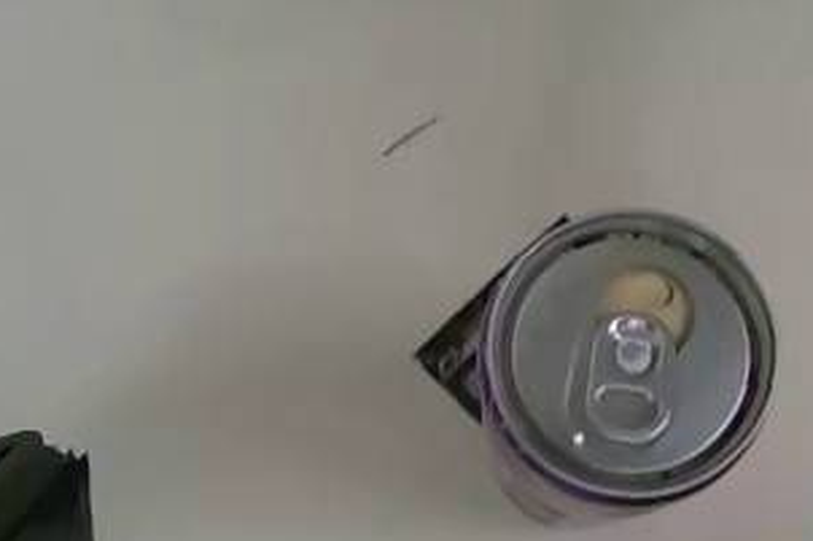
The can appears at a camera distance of 7.7 inches.
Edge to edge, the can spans 2.2 inches.
